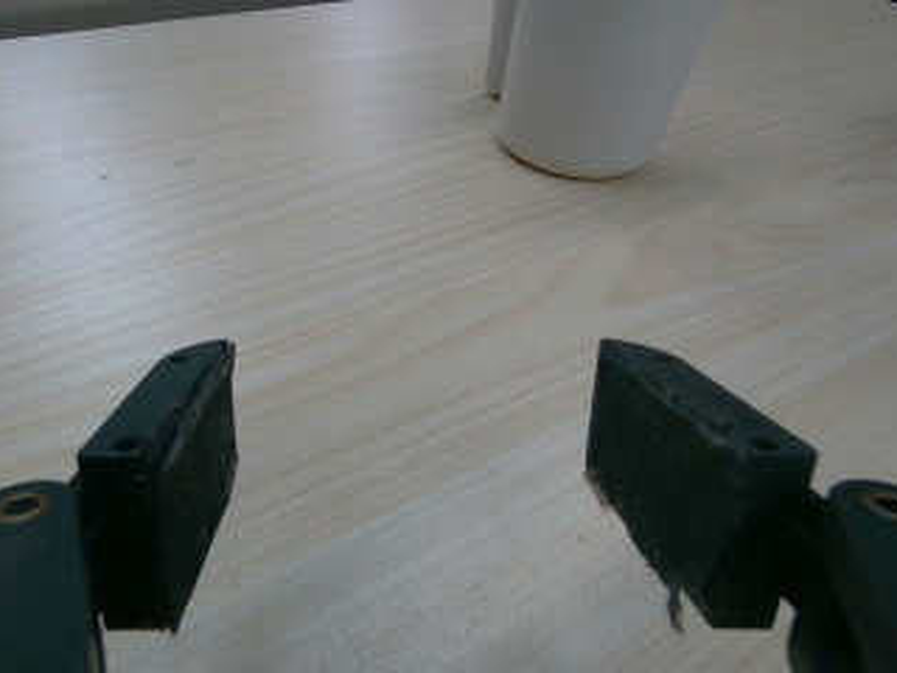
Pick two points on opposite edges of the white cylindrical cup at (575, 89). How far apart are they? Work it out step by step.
True size ≈ 6.7 cm
Opposite edges: (505, 89), (679, 89)
Size in pixels = 679 - 505 = 174 px
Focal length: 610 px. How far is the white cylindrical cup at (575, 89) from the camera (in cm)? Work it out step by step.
Depth = focal length * true size / size in pixels = 610 * 6.7 / 174 = 23.5 cm
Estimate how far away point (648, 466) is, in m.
0.082
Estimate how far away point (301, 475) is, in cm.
14.5
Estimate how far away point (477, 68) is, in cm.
37.1
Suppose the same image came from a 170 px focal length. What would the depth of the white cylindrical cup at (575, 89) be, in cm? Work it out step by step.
Depth = focal length * true size / size in pixels = 170 * 6.7 / 174 = 6.5 cm
